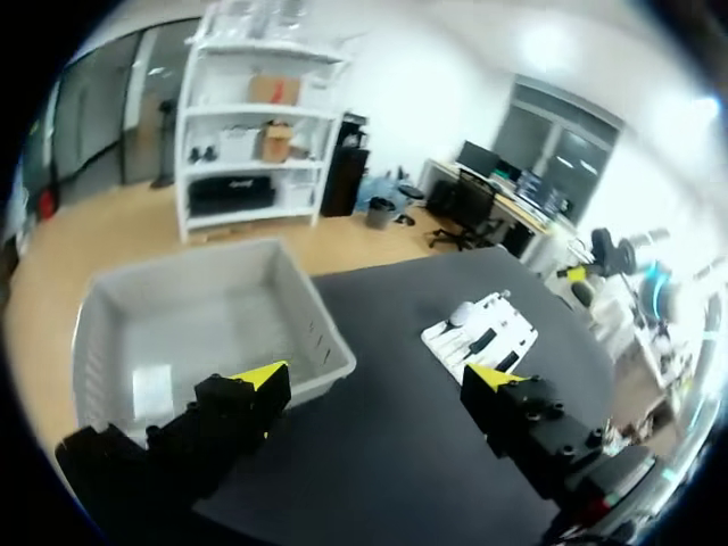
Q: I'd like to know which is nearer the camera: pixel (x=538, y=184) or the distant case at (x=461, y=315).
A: the distant case at (x=461, y=315)
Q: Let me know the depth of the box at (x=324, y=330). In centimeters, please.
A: 25.7 centimeters
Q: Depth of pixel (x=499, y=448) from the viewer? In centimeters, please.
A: 6.3 centimeters
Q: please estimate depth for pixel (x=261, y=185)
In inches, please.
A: 66.2 inches
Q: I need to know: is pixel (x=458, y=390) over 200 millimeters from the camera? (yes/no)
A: yes
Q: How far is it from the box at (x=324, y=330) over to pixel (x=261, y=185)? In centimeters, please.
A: 185.0 centimeters
